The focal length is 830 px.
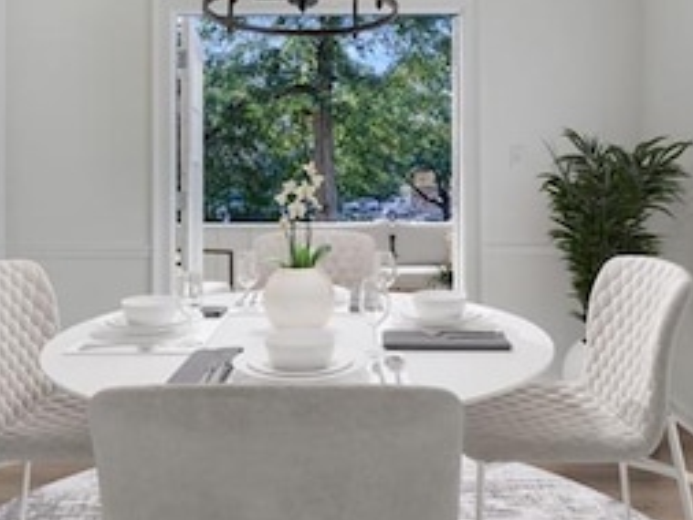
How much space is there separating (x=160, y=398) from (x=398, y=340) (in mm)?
940

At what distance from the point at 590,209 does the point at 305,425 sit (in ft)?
9.04

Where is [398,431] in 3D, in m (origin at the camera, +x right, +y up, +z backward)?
(0.07, -0.23, -1.17)

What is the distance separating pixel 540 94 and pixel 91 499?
276cm

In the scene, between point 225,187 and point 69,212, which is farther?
point 225,187

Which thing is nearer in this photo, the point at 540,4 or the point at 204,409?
the point at 204,409

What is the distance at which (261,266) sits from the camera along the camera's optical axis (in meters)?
2.37

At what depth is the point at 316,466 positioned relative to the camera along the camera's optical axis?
1168 millimetres

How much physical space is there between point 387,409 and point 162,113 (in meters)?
3.25

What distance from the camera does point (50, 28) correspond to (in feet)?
13.3

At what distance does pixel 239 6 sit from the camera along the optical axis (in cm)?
443

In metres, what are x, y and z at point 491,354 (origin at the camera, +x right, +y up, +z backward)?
(0.33, -0.21, -1.92)

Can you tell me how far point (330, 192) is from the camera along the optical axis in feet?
27.1

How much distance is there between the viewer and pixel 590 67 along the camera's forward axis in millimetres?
4124

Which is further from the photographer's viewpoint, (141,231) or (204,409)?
(141,231)

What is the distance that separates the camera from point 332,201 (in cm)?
825

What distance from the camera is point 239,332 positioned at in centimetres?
212

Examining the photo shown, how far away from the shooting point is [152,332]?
6.66 feet

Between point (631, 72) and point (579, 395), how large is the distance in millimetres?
2356

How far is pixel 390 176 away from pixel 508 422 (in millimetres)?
6269

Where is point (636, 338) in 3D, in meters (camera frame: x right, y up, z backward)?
(0.77, -0.20, -2.25)

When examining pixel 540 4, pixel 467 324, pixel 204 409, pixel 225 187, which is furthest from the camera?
pixel 225 187

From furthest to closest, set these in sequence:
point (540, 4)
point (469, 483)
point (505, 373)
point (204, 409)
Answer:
1. point (540, 4)
2. point (469, 483)
3. point (505, 373)
4. point (204, 409)
